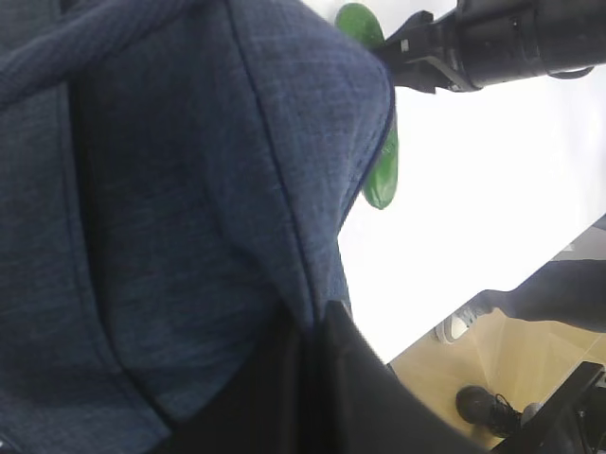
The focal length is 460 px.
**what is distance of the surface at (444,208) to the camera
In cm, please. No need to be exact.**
47 cm.

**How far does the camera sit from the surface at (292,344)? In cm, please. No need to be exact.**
9 cm.

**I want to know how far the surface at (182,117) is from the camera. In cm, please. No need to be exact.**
13 cm.

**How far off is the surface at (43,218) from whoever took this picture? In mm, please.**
124 mm.

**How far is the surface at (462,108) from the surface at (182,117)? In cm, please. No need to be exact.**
42 cm.

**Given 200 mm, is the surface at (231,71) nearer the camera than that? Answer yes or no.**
Yes.

